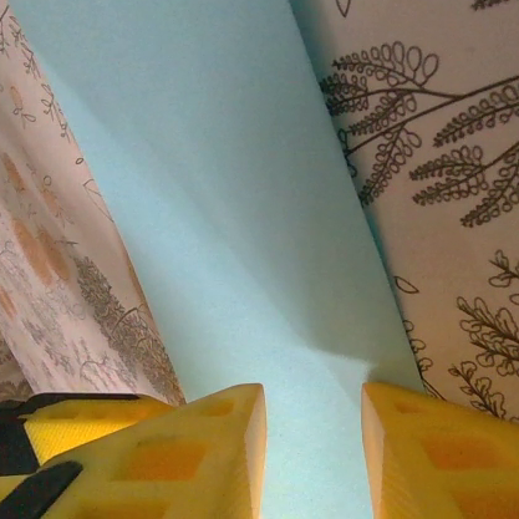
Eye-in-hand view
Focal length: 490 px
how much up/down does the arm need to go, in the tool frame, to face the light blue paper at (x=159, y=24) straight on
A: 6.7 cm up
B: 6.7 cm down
A
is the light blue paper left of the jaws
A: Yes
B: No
A
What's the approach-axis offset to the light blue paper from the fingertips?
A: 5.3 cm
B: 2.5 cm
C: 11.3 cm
B
